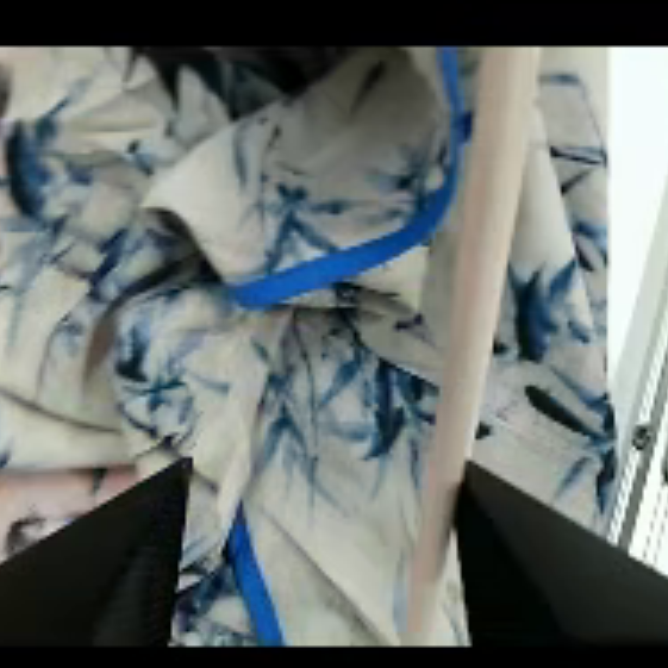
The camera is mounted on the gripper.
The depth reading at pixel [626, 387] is 0.349 metres.
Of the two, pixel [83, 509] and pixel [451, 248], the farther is pixel [451, 248].
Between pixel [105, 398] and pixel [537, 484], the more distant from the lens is pixel [537, 484].
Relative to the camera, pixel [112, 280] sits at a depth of 0.249 metres.
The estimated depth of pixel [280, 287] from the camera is 0.252 metres.
